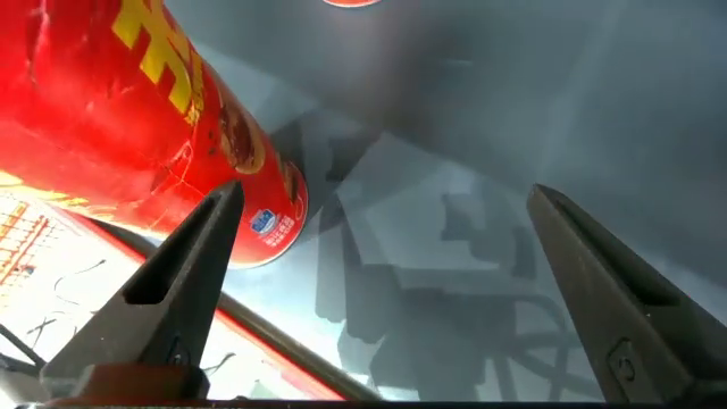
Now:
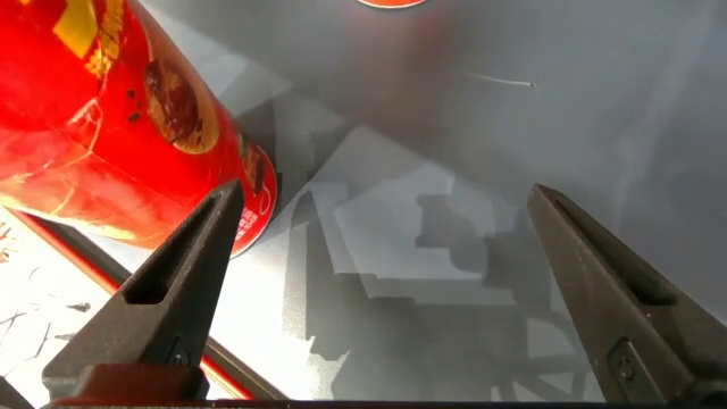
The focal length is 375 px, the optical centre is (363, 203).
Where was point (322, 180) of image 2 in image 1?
[348, 186]
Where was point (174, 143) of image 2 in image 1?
[236, 167]
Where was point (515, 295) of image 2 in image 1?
[533, 279]
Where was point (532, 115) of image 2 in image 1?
[538, 114]
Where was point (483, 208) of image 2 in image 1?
[499, 202]
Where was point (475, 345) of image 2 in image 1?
[499, 326]
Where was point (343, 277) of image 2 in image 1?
[376, 272]
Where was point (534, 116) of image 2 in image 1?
[541, 115]
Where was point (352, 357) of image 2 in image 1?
[385, 340]
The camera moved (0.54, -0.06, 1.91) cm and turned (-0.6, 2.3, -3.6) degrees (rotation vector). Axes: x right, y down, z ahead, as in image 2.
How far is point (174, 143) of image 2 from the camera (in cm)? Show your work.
Match in image 1: (236, 167)
Lens distortion: small
With the camera's turn undone = (236, 167) rotated by (0.6, -2.3, 3.6) degrees = (222, 154)
Disparity in x = 222 - 174 = 48 px
Pixels from centre = 222 - 363 = -141 px
Depth = (focal length × move right - pixels from centre × move ahead) / disparity = (375 × 0.54 - (-141) × 1.91) / 48 = (202.5 - (-269.31)) / 48 = 471.81 / 48 = 9.8 cm
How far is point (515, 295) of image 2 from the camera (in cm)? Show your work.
Match in image 1: (533, 279)
Lens distortion: small
With the camera's turn undone = (533, 279) rotated by (0.6, -2.3, 3.6) degrees = (510, 284)
Disparity in y = 284 - 295 = -11 px
Pixels from centre = 284 - 203 = 81 px
Depth = (focal length × move down - pixels from centre × move ahead) / disparity = (375 × (-0.06) - 81 × 1.91) / (-11) = (-22.5 - 154.71) / (-11) = -177.21 / (-11) = 16.1 cm
